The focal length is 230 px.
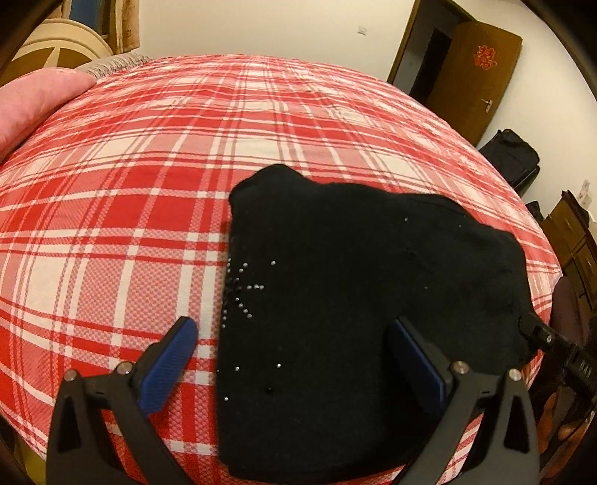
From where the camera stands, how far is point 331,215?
4.57 inches

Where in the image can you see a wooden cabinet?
[575, 234]

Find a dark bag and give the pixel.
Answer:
[511, 157]

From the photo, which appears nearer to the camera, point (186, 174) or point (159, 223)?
point (159, 223)

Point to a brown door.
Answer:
(474, 78)

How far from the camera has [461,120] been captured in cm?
168.0

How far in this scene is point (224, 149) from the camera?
20.8 cm

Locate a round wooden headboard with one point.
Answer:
(56, 49)

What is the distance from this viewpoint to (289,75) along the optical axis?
0.519m

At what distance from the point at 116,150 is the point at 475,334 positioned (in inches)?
13.86

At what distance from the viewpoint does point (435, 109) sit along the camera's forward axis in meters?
1.993

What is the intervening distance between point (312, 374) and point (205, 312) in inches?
2.53

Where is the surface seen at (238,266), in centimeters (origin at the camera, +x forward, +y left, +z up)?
(10.4, 2.5, -0.5)

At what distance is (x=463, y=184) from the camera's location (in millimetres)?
287

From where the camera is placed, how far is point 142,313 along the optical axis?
104mm

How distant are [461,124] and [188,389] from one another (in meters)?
2.935

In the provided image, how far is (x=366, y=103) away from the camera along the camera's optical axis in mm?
427

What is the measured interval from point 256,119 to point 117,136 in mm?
190

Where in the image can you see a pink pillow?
[33,104]

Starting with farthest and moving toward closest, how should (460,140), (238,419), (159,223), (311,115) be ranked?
(460,140) → (311,115) → (159,223) → (238,419)

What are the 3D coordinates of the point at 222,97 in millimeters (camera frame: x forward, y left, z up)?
(321, 122, 277)

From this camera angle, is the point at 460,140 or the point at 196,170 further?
the point at 460,140
